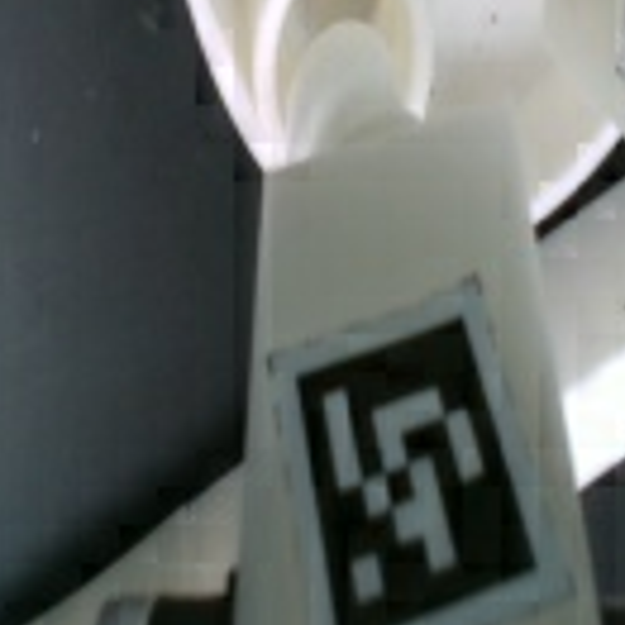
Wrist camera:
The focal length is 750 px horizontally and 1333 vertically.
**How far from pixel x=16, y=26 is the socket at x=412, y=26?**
0.078 m

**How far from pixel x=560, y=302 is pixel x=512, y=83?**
0.038 m

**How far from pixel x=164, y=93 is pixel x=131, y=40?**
0.009 m

